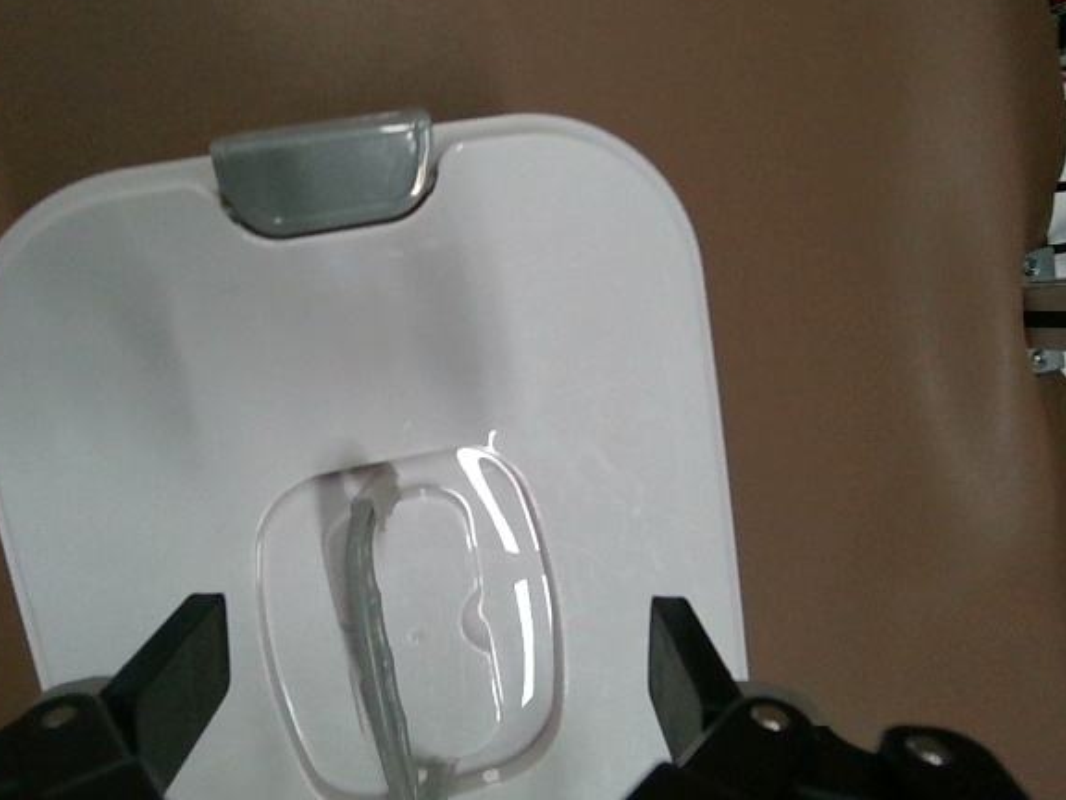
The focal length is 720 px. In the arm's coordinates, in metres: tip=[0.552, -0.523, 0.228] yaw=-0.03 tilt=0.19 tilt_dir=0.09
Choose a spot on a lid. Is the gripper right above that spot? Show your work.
Lid: pixel (191, 384)
Going straight down, the gripper lands at: (409, 532)
Error right in the image ≈ -0.067 m
Error up in the image ≈ 0.053 m
Image right, in the arm's axes = (cos(yaw), sin(yaw)) = (cos(-0.03), sin(-0.03)) = (1.000, -0.030)
Image up, in the arm's axes = (-sin(yaw), cos(yaw)) = (0.030, 1.000)
Move = error right × image right + error up × image up = -0.067 × (1.000, -0.030) + 0.053 × (0.030, 1.000) = (-0.065, 0.055) m
Target = tip + move = (0.552, -0.523) + (-0.065, 0.055) = (0.487, -0.468) m
Length of the move = √((-0.065)² + 0.055²) = 0.085 m
Lined up (within 0.02 m)? 0.085 ≥ 0.02, so no
